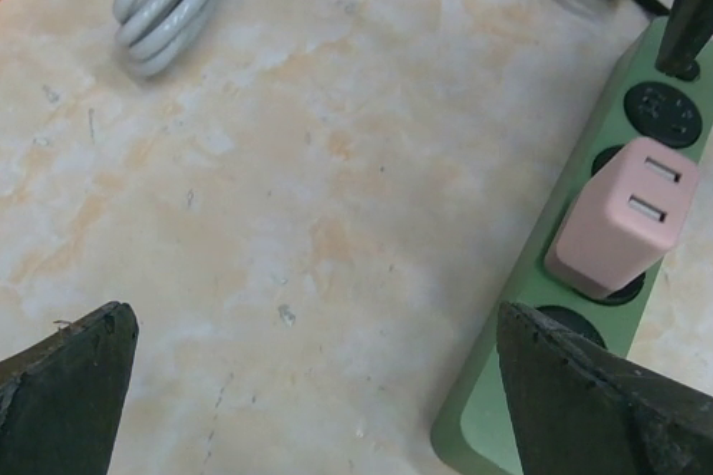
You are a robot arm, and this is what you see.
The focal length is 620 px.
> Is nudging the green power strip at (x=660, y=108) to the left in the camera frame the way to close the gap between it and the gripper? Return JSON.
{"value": "yes"}
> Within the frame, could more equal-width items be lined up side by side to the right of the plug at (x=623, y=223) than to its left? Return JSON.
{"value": "no"}
